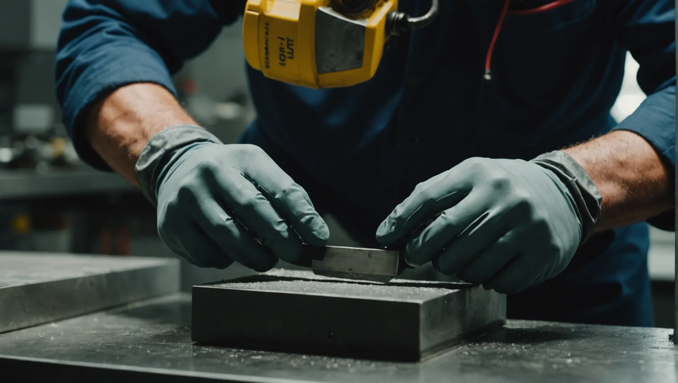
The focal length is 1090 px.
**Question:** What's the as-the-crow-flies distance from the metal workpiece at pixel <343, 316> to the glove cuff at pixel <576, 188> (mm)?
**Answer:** 239 millimetres

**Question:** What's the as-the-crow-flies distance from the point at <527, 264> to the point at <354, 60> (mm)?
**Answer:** 220 millimetres

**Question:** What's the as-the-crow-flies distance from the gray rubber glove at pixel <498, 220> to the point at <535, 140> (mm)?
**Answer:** 260 millimetres

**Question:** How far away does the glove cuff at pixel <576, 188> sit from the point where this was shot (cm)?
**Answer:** 91.4 centimetres

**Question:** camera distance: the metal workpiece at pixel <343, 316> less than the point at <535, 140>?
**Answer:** yes

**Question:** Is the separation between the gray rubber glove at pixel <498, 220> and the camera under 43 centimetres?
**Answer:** no

